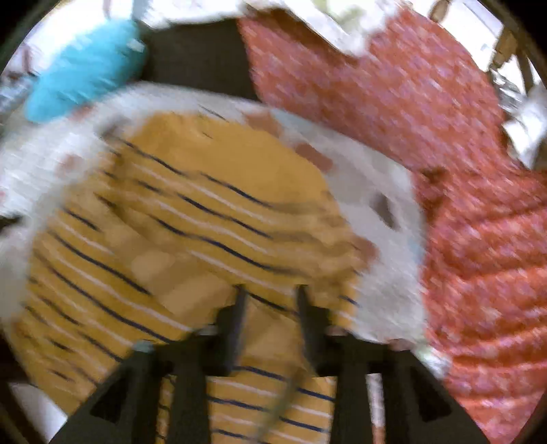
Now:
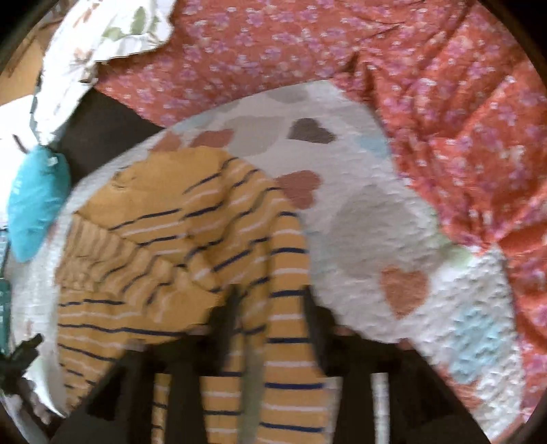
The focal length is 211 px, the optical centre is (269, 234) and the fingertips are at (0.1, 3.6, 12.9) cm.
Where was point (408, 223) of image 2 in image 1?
[409, 316]
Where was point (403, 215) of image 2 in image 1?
[408, 309]
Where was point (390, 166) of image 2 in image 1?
[417, 271]
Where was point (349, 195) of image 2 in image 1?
[388, 278]
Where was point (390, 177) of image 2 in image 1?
[413, 279]
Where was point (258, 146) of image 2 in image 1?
[348, 195]
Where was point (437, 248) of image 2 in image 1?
[415, 339]
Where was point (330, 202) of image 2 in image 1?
[378, 277]
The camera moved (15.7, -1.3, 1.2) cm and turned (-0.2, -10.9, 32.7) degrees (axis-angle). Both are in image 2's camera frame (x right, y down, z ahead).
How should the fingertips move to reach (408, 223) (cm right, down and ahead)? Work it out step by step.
Same point in image 1: (409, 316)
Lens distortion: too large to triangulate
Estimated depth ≈ 21.5 cm
Right of the camera ≈ 16.8 cm
Down from the camera ≈ -1.4 cm
From the fingertips = (right, down, depth) − fingertips = (16.8, -1.4, 21.5) − (0.1, 3.6, 12.9) = (16.7, -5.0, 8.6) cm
Between the fingers? no
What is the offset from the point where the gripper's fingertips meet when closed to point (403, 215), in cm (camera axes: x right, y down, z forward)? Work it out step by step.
Same point in image 1: (408, 309)
Lens distortion: too large to triangulate
Estimated depth ≈ 22.1 cm
Right of the camera ≈ 16.4 cm
Down from the camera ≈ -2.4 cm
From the fingertips = (right, down, depth) − fingertips = (16.4, -2.4, 22.1) − (0.1, 3.6, 12.9) = (16.3, -6.0, 9.2) cm
Between the fingers? no
